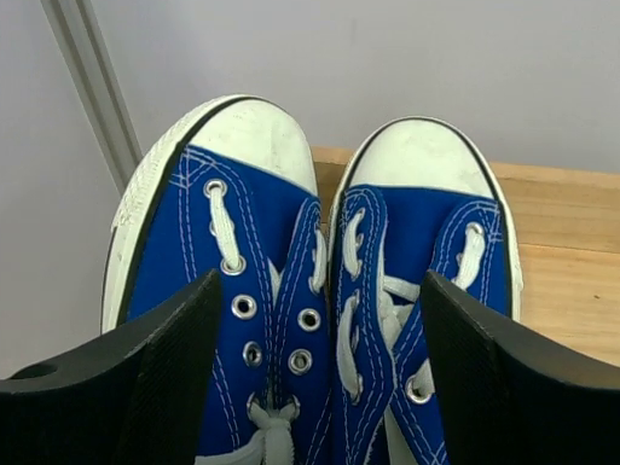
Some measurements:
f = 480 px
From the camera, how far is the spot at <332, 27>? approx. 0.404 m
Tell me how far into the scene the spot at <94, 117> sits, measured from the camera. approx. 0.512 m
Please tell me the depth of the spot at <12, 278> as seen from the camera. approx. 0.460 m
How far does the spot at <250, 245> sit from the spot at <164, 342>? approx. 0.093 m
What's the depth to the spot at <601, 429>? approx. 0.052 m
I want the one farther from the camera, the spot at <164, 342> or the spot at <250, 245>. the spot at <250, 245>
What's the z-distance of the spot at <218, 404> from the camera? approx. 0.153 m
Estimate the distance that separates the spot at <218, 404> and the spot at <94, 117>. approx. 0.447 m
